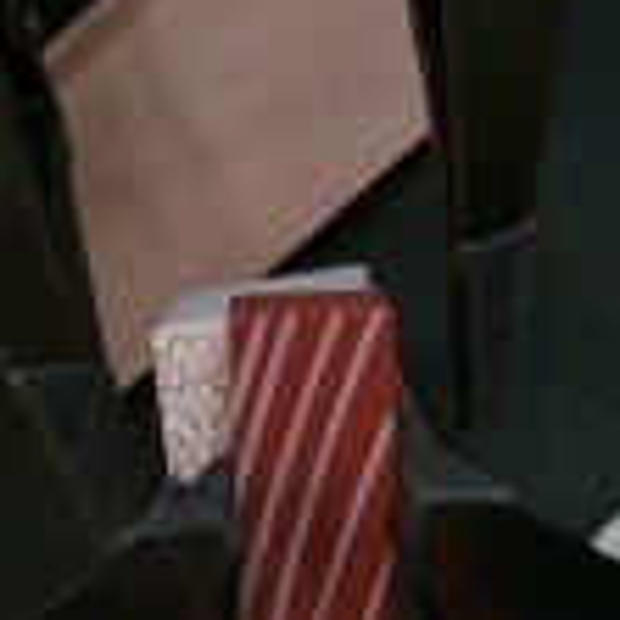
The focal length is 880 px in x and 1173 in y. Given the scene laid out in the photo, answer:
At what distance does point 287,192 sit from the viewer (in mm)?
364

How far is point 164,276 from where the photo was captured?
14.45 inches

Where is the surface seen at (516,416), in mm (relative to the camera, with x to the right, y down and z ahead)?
(72, 28, 311)

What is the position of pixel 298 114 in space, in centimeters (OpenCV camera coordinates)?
(-0.5, -6.2, 37.7)

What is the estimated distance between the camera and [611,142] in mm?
339

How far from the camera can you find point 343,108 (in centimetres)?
37.2

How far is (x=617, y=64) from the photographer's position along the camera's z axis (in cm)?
35.1

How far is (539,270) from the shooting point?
1.081 ft

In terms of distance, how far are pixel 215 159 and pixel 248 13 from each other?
58mm

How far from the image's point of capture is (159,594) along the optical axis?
0.324 feet

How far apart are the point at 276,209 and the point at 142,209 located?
63 mm

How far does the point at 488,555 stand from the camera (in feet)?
0.332

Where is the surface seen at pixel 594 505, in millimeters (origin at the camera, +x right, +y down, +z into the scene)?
(94, 49, 292)

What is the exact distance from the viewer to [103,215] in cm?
39.0

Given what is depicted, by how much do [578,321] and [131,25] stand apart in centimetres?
23.4
